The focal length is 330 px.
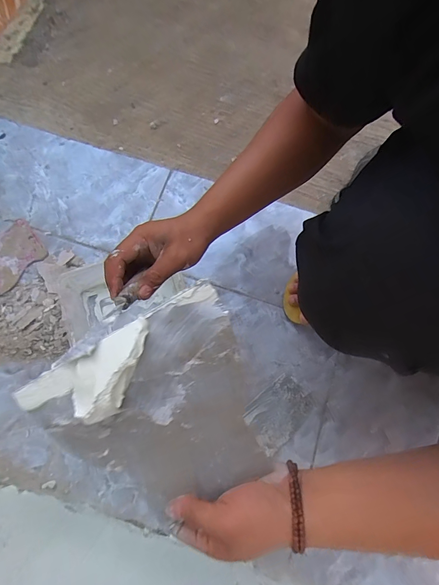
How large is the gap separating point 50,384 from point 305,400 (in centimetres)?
41.6

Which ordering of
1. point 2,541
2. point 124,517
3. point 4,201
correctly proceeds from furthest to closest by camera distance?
point 4,201 → point 124,517 → point 2,541

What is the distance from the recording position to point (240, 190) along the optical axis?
1.352 ft

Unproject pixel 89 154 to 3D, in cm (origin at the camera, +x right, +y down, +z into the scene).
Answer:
(-26.7, -28.3, 67.6)

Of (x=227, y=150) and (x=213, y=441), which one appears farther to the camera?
(x=227, y=150)

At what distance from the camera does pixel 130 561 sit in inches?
17.06

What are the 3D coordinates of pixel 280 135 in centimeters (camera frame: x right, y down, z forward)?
(7.5, -19.1, 40.4)

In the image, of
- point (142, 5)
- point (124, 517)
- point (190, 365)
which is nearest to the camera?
point (190, 365)

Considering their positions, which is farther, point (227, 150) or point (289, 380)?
point (227, 150)

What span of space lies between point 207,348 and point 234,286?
32.6 cm

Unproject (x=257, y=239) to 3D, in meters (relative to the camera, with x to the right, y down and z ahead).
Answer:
(0.073, -0.100, 0.634)

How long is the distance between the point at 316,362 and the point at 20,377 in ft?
1.666

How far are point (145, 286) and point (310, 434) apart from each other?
1.273 feet

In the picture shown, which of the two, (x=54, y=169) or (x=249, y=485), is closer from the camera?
(x=249, y=485)

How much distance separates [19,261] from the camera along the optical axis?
608 mm

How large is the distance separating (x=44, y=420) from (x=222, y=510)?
0.172 meters

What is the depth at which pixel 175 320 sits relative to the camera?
28.6cm

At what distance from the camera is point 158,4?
0.816 m

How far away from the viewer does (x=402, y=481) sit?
273 millimetres

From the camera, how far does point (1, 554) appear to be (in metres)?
0.370

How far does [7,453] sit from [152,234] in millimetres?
453

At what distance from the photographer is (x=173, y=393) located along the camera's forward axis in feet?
0.972

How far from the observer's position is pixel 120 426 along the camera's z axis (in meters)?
0.297
